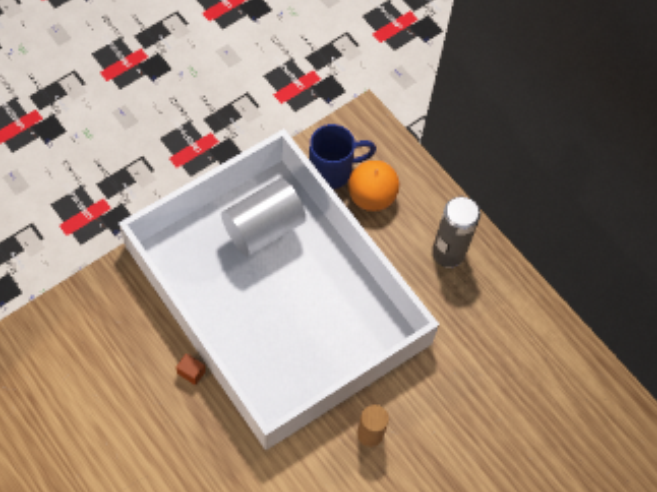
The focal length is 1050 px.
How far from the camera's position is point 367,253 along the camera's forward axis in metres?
1.595

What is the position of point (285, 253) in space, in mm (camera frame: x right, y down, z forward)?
(-68, 12, 1639)

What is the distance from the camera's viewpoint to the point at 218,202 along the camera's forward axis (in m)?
1.675

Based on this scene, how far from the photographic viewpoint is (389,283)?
5.182ft

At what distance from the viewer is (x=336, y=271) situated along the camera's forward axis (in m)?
1.629

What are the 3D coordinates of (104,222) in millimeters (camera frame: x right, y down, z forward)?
(-522, -55, 2424)

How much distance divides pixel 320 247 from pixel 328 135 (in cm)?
18.0

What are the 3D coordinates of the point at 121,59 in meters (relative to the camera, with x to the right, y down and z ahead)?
(-0.521, -0.463, 2.637)

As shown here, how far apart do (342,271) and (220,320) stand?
20.5cm

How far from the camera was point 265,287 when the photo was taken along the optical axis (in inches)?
63.38

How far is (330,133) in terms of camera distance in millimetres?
1678

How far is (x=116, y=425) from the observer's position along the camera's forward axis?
149.9cm

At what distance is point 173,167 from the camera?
98.46 inches

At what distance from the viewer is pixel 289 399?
1528mm
